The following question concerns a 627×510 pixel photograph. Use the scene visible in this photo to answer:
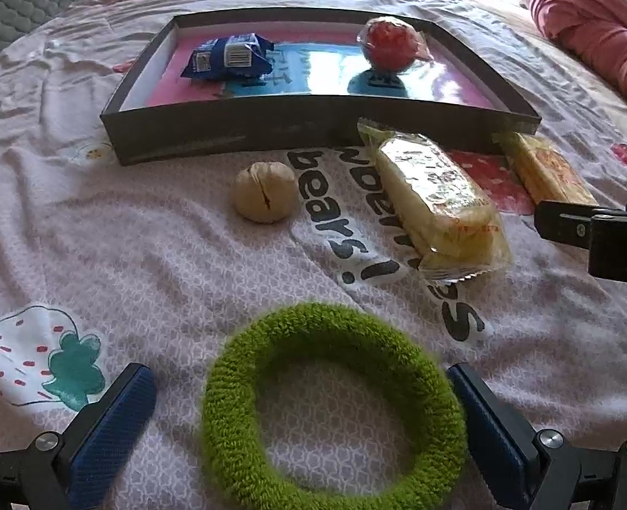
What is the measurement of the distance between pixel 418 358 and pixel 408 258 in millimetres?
60

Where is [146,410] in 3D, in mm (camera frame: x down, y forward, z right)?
(51, 96, -55)

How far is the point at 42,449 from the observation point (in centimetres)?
5.5

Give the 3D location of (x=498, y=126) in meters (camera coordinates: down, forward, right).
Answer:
(-0.090, 0.206, 0.130)

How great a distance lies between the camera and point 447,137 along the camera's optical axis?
20.9 centimetres

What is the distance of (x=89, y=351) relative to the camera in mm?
109

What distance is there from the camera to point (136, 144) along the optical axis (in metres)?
0.184

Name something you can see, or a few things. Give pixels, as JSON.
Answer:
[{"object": "fuzzy green ring", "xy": [336, 423]}]

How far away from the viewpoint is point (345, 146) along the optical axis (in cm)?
20.7

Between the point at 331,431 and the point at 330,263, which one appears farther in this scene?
the point at 330,263

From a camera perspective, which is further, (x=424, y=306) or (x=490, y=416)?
(x=424, y=306)

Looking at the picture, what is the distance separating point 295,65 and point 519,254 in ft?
0.768

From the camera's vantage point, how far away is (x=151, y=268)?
137mm

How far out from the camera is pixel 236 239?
0.153 metres

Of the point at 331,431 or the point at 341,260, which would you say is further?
the point at 341,260

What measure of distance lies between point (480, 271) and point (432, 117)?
114 mm

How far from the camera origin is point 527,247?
0.511 ft

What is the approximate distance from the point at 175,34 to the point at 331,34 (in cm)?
17.2
